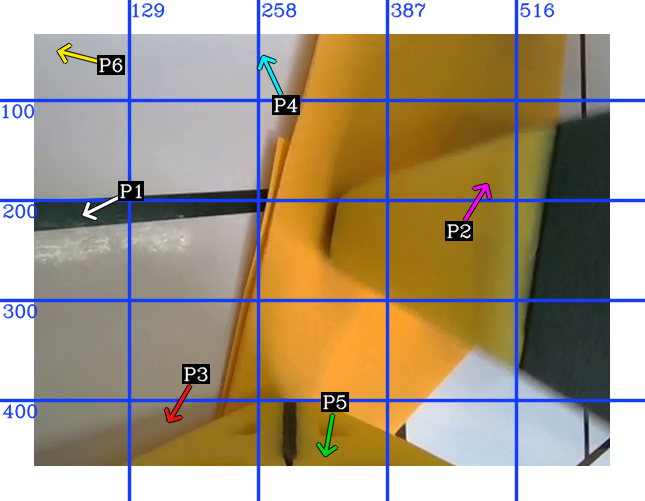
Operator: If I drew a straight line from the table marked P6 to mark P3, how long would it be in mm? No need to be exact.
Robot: 57 mm
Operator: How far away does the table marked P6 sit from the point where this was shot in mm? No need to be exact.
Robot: 68 mm
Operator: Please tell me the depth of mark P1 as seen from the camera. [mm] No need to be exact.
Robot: 71 mm
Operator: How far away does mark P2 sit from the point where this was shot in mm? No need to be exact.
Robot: 78 mm
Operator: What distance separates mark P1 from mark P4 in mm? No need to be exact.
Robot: 42 mm
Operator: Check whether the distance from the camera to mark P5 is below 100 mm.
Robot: yes
